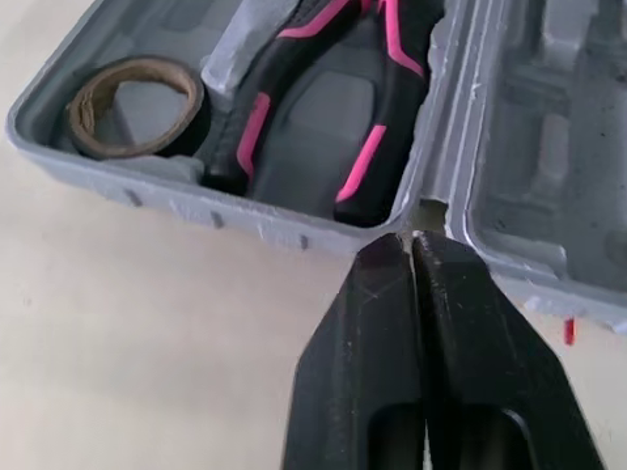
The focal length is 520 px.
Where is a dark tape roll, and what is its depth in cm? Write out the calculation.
Pixel: (90, 104)
Opposite edges: (67, 110), (208, 104)
Span in the image = sqrt((208 - 67)^2 + (110 - 104)^2) = 141 px
Physical span ≈ 4.3 cm
Depth = focal length * physical span / span in the image = 520 * 4.3 / 141 = 15.9 cm
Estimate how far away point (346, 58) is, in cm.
18.9
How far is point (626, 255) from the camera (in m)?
0.155
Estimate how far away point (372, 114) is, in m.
0.174
